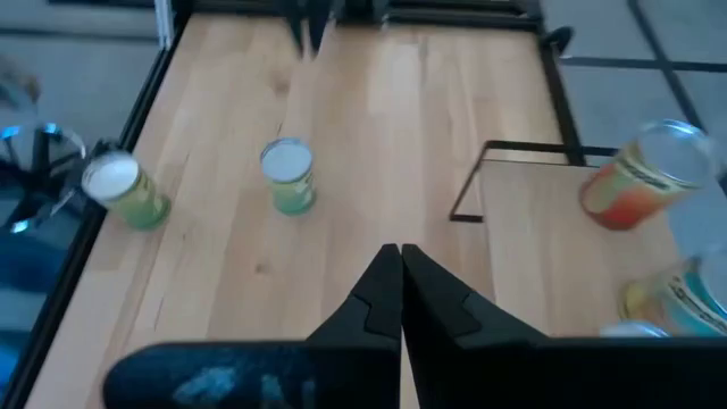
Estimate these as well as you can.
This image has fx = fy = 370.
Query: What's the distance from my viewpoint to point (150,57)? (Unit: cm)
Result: ~184.6 cm
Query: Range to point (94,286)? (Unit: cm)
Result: ~49.2 cm
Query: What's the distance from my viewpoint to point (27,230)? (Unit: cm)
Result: ~126.7 cm
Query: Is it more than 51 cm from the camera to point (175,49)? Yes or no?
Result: Yes
